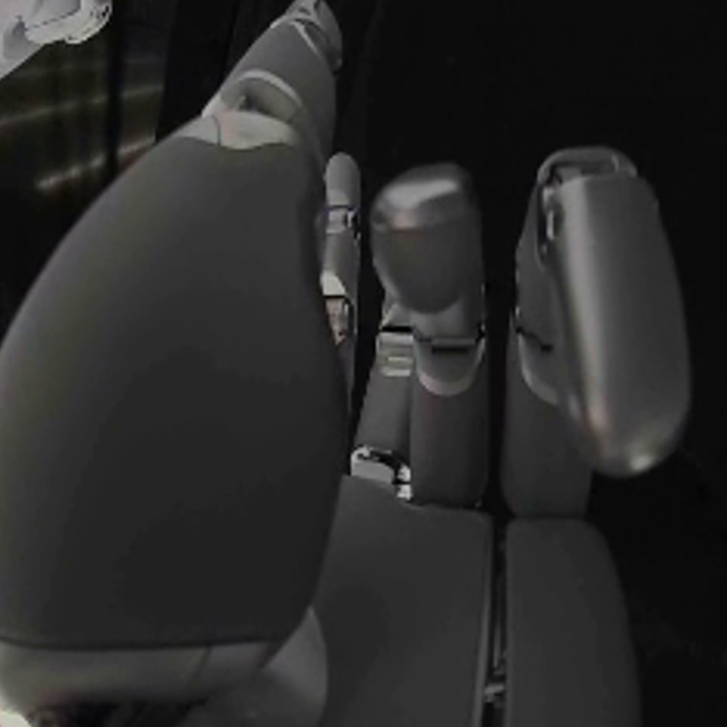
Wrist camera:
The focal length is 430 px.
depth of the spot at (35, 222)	1056 millimeters
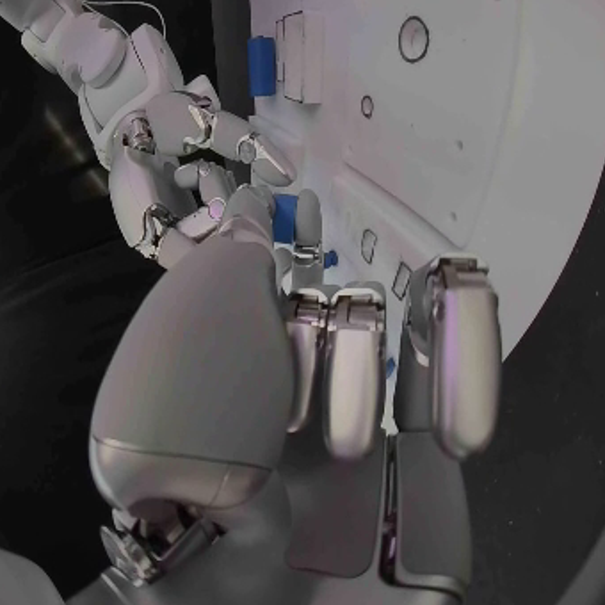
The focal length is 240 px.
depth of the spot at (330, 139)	192 millimeters
